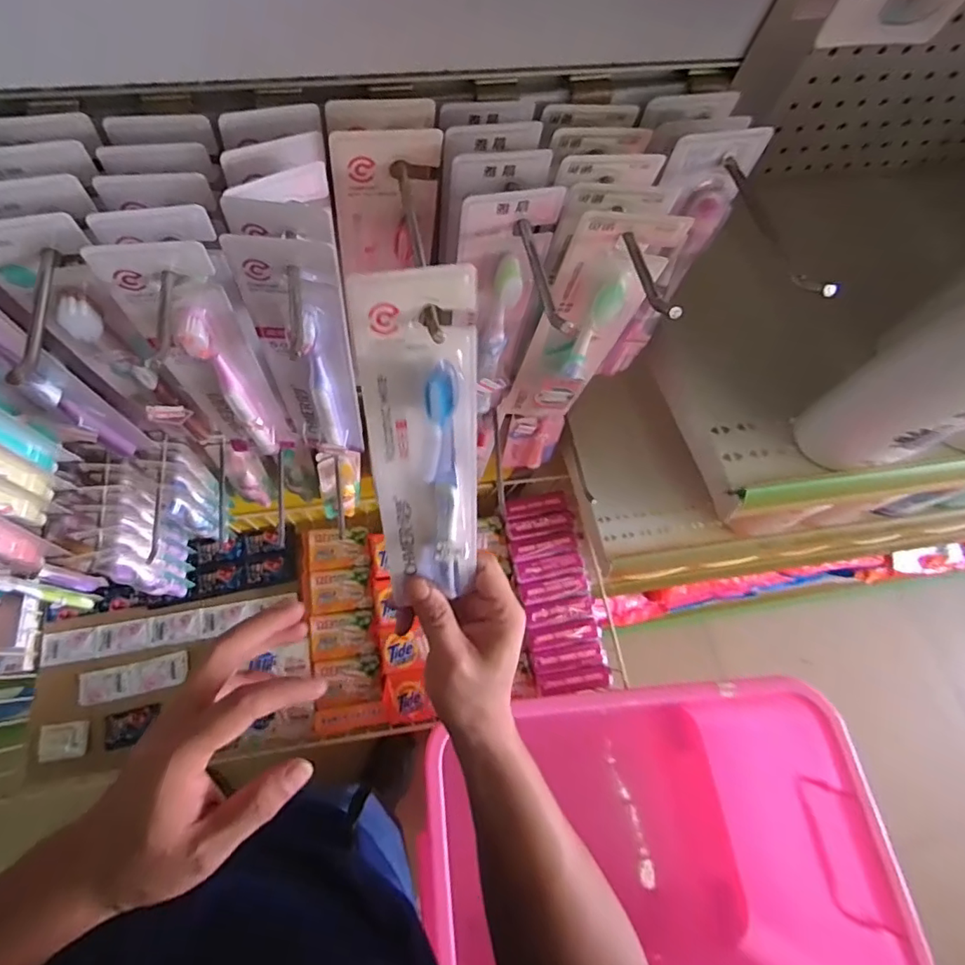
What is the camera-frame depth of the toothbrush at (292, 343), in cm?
32.8
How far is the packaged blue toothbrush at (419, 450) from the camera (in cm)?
28.9
